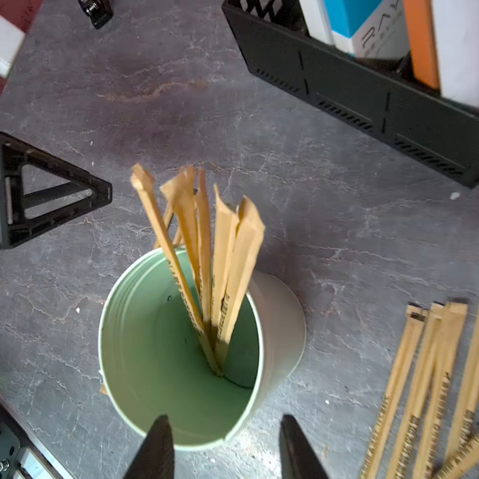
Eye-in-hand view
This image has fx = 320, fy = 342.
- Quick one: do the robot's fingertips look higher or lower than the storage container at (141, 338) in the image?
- Lower
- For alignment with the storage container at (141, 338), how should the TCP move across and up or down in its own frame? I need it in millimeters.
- Left 64 mm, down 67 mm
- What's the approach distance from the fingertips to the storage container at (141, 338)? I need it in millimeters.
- Around 119 mm
